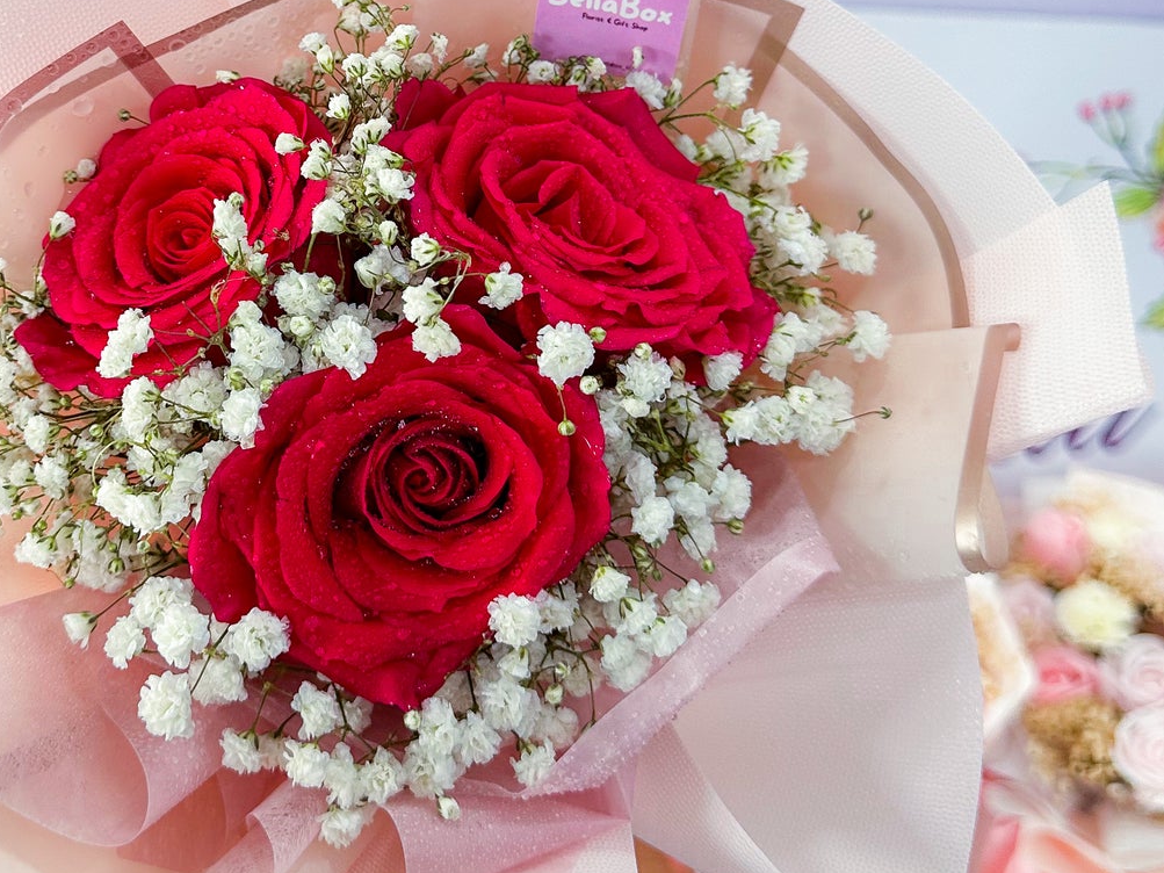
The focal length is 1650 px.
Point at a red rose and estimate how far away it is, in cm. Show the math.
Position in the image: (404, 509)
Opposite edges: (208, 603), (592, 415)
Apparent span = √((592 − 208)² + (603 − 415)²) = 428 px
Actual span ≈ 8.6 cm
Distance = focal length × actual span / apparent span = 1650 × 8.6 / 428 = 33.2 cm
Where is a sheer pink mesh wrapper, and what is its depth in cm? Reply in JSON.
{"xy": [44, 760], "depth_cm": 35.5}
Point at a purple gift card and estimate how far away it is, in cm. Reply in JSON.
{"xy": [613, 2], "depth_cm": 39.0}
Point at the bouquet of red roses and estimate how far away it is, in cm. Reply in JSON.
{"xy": [360, 451], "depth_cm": 33.9}
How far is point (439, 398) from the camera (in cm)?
33.5
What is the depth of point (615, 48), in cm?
39.7
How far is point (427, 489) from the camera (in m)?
0.332
